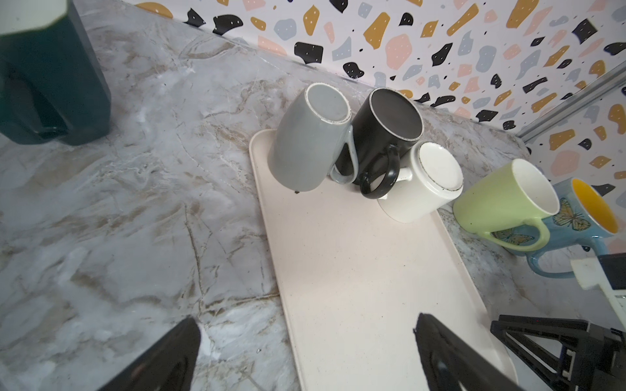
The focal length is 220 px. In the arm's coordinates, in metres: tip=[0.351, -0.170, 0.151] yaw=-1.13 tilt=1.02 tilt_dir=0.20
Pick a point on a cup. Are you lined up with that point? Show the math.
Cup: pixel (314, 132)
Spot straight below the gripper: (259, 331)
Error right in the image ~ 0.021 m
Error up in the image ~ 0.156 m
Image right, in the arm's axes = (cos(yaw), sin(yaw)) = (cos(-1.13), sin(-1.13)) = (0.427, -0.904)
Image up, in the arm's axes = (-sin(yaw), cos(yaw)) = (0.904, 0.427)
Move = error right * image right + error up * image up = 0.021 * (0.427, -0.904) + 0.156 * (0.904, 0.427) = (0.150, 0.048) m
Goal = tip + move = (0.351, -0.170) + (0.150, 0.048) = (0.501, -0.122) m
Distance to move = sqrt(0.150**2 + 0.048**2) = 0.157 m
Lined up (within 0.02 m)? 0.157 >= 0.02, so no
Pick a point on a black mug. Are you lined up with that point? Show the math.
Black mug: pixel (388, 124)
Spot straight below the gripper: (259, 331)
Error right in the image ~ 0.106 m
Error up in the image ~ 0.188 m
Image right, in the arm's axes = (cos(yaw), sin(yaw)) = (cos(-1.13), sin(-1.13)) = (0.427, -0.904)
Image up, in the arm's axes = (-sin(yaw), cos(yaw)) = (0.904, 0.427)
Move = error right * image right + error up * image up = 0.106 * (0.427, -0.904) + 0.188 * (0.904, 0.427) = (0.215, -0.016) m
Goal = tip + move = (0.351, -0.170) + (0.215, -0.016) = (0.566, -0.186) m
Distance to move = sqrt(0.215**2 + (-0.016)**2) = 0.216 m
Lined up (within 0.02 m)? 0.216 >= 0.02, so no
